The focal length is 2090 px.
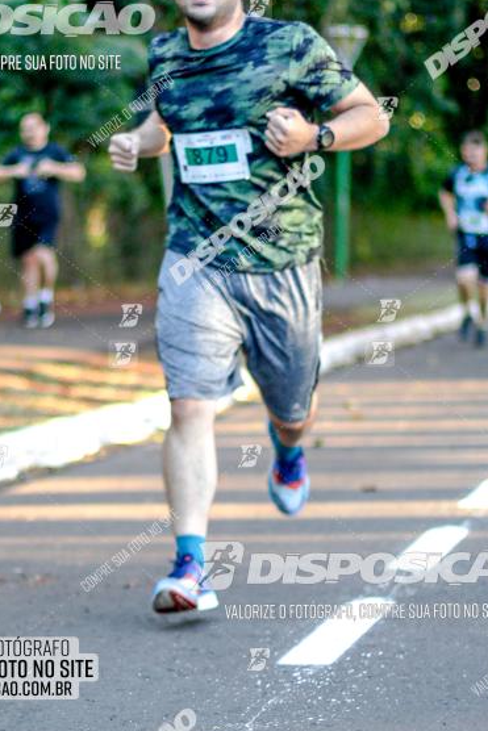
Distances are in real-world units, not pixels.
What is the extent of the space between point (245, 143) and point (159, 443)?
5886 millimetres

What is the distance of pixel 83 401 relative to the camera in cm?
1376

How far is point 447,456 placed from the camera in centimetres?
1095

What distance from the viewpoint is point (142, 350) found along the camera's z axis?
1802 centimetres

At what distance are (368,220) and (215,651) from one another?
113 ft

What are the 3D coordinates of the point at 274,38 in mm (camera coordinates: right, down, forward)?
(95, -1024, 6574)

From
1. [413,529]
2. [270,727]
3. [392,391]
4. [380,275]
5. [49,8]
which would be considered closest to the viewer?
[270,727]

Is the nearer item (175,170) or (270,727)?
(270,727)

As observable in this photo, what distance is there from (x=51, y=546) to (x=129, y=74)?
622 inches

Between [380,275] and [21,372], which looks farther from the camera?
[380,275]

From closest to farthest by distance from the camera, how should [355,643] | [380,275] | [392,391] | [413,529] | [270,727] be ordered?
[270,727], [355,643], [413,529], [392,391], [380,275]

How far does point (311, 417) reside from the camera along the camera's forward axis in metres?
7.38

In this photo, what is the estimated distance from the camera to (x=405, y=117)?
3345 centimetres

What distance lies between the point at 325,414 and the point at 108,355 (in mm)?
3659

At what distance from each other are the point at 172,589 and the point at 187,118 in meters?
1.48

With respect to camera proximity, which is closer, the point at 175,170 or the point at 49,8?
the point at 175,170

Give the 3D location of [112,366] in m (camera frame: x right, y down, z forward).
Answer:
(-1.01, 0.00, 16.03)

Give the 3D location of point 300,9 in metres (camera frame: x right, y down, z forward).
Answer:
(0.57, -3.58, 21.14)

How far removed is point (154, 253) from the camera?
2933 centimetres

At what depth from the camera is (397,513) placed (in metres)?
8.99

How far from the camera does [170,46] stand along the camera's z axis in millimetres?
6632

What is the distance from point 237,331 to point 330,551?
60.4 inches

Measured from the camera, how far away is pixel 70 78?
76.6ft
